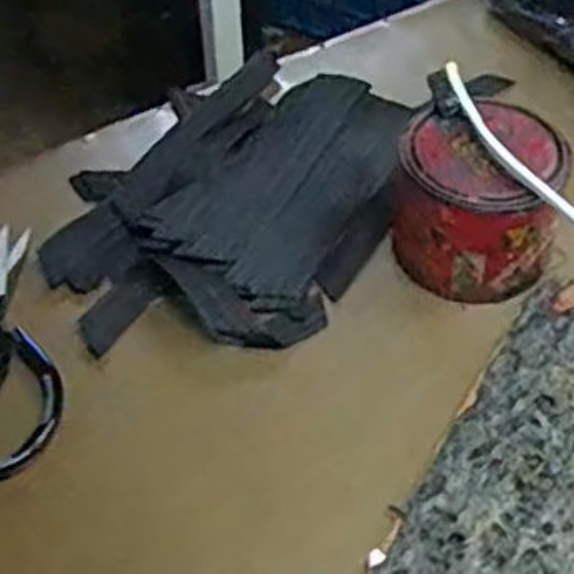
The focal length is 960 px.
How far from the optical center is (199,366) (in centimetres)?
59.4

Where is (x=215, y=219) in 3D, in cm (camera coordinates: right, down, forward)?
(-4.7, -4.6, 64.0)

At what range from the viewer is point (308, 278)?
61.9cm

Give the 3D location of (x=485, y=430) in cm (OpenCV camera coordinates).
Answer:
(11.1, 8.0, 53.3)

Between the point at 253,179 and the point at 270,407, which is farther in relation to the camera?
the point at 253,179

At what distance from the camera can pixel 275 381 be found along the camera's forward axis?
22.98 inches

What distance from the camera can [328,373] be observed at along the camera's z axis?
22.91 inches

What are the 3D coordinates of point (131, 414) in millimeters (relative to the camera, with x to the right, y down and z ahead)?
(-91, 74, 582)

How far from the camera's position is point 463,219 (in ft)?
1.87

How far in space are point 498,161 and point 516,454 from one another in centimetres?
17.6

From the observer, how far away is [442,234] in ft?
1.92

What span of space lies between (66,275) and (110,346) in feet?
0.20

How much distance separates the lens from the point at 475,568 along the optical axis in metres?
0.48

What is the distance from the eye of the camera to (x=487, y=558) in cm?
48.3

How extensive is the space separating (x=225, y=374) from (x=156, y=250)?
102mm

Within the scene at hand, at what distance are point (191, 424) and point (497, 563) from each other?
19.4 cm

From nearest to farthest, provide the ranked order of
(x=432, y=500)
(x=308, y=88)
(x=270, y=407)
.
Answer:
1. (x=432, y=500)
2. (x=270, y=407)
3. (x=308, y=88)

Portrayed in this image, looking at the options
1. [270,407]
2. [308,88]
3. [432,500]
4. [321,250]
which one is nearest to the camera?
[432,500]

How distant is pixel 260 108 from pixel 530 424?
0.33 meters

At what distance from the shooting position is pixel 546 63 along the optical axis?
79.0 centimetres

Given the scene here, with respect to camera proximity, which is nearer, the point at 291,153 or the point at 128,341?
the point at 128,341

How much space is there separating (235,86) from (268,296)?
0.684 ft

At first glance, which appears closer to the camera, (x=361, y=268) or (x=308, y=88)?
(x=361, y=268)
